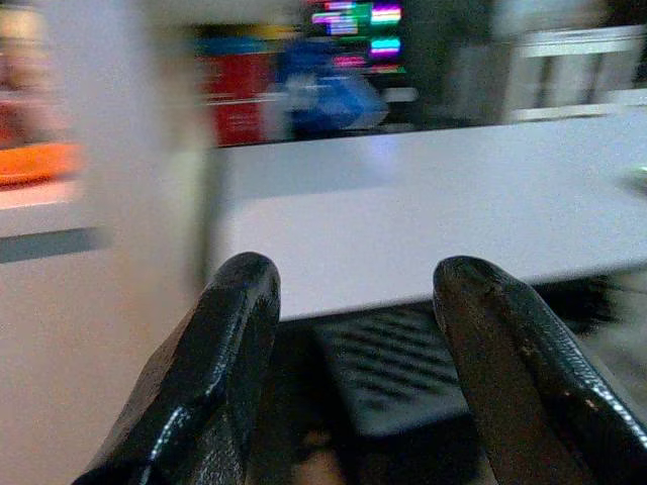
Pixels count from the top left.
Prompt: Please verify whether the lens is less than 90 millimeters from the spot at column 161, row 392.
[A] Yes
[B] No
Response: A

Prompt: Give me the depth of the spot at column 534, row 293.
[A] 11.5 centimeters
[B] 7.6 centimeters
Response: B

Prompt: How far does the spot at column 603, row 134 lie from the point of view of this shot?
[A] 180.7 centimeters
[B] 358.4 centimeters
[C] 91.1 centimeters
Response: C

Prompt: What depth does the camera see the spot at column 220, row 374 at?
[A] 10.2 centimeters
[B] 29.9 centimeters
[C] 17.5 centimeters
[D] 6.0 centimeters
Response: D

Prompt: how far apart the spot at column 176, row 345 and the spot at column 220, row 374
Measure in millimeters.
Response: 11 millimeters

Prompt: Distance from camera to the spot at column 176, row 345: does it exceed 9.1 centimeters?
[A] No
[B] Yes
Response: A

